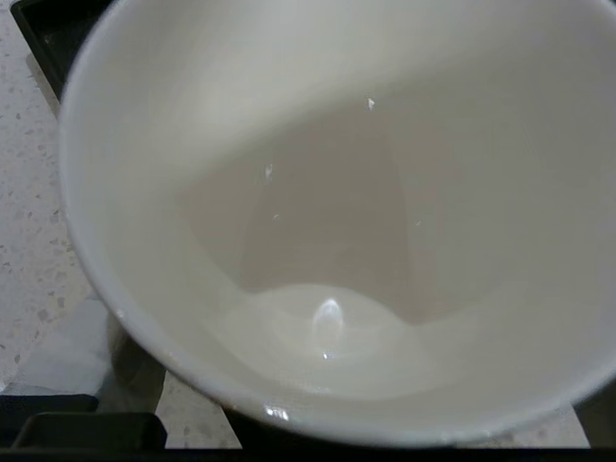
The distance between the lens and the surface at 0,180 is 188 millimetres.
Of the surface at 187,434 and the surface at 52,237, the lower depth value goes to the surface at 187,434.
From the surface at 187,434 to the surface at 16,240 it is 109 millimetres.
The range from the camera to the surface at 31,132 is 199 millimetres.
The distance from the camera to the surface at 16,240 is 176 millimetres.
